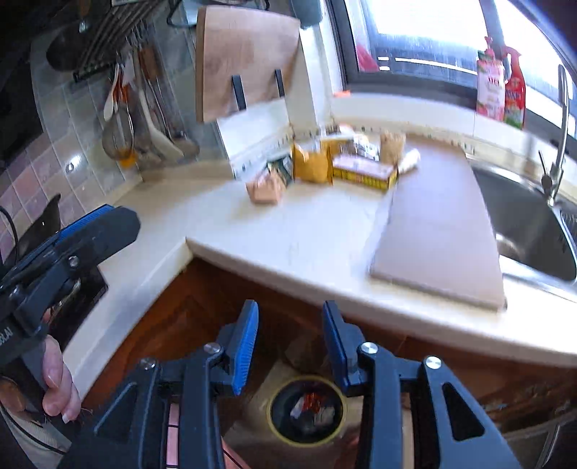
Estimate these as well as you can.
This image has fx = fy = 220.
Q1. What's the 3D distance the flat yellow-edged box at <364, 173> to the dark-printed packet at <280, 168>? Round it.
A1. A straight line from the flat yellow-edged box at <364, 173> to the dark-printed packet at <280, 168> would be 0.14 metres long.

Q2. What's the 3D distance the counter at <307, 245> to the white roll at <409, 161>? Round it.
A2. A straight line from the counter at <307, 245> to the white roll at <409, 161> would be 0.26 metres long.

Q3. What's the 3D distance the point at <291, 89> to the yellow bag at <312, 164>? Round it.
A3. A straight line from the point at <291, 89> to the yellow bag at <312, 164> would be 0.33 metres long.

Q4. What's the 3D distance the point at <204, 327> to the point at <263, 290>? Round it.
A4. A straight line from the point at <204, 327> to the point at <263, 290> would be 0.21 metres long.

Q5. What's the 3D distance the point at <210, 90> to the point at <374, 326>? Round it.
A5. A straight line from the point at <210, 90> to the point at <374, 326> would be 0.43 metres long.

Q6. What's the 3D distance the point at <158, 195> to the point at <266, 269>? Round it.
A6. A straight line from the point at <158, 195> to the point at <266, 269> would be 0.44 metres long.

